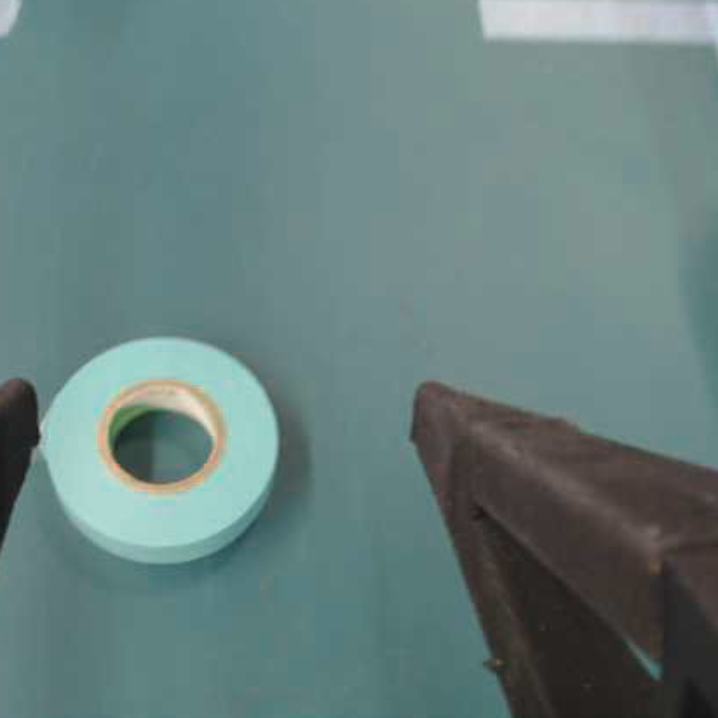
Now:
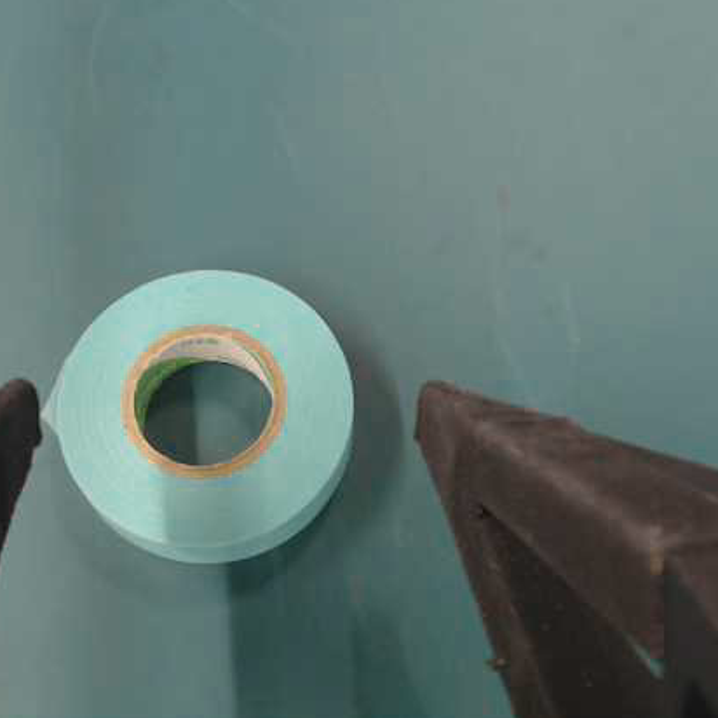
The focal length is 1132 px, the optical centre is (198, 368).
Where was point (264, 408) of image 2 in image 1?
[206, 447]
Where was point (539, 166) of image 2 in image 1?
[430, 281]
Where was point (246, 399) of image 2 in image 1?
[191, 441]
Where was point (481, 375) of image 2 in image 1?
[376, 435]
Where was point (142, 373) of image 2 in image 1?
[114, 412]
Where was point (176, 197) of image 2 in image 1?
[149, 281]
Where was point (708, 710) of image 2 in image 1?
on the gripper
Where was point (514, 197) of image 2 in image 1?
[410, 303]
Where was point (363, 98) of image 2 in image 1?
[299, 218]
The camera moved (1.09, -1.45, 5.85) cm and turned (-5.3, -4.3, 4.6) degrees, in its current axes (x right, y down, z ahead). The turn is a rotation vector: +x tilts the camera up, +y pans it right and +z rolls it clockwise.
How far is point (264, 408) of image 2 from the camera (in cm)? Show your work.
Match in image 1: (206, 447)
Lens distortion: small
With the camera's turn undone = (206, 447) rotated by (5.3, 4.3, -4.6) degrees = (293, 338)
Disparity in y = 338 − 408 = -70 px
Pixels from centre = 338 − 368 = -30 px
Depth = (focal length × move down − pixels from centre × move ahead) ÷ disparity = (1132 × (-1.45) − (-30) × 5.85) ÷ (-70) = (-1641.4 − (-175.5)) ÷ (-70) = -1465.9 ÷ (-70) = 20.9 cm
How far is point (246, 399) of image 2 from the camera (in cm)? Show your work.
Match in image 1: (191, 441)
Lens distortion: small
With the camera's turn undone = (191, 441) rotated by (5.3, 4.3, -4.6) degrees = (278, 333)
Disparity in y = 333 − 399 = -66 px
Pixels from centre = 333 − 368 = -35 px
Depth = (focal length × move down − pixels from centre × move ahead) ÷ disparity = (1132 × (-1.45) − (-35) × 5.85) ÷ (-66) = (-1641.4 − (-204.75)) ÷ (-66) = -1436.65 ÷ (-66) = 21.8 cm
